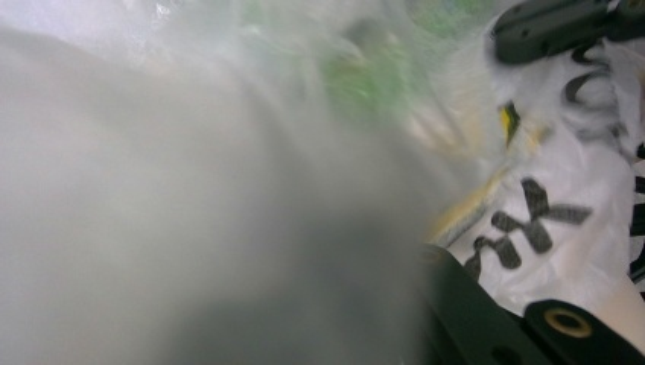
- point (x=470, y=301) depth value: 5.7 cm
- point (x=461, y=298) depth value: 5.8 cm
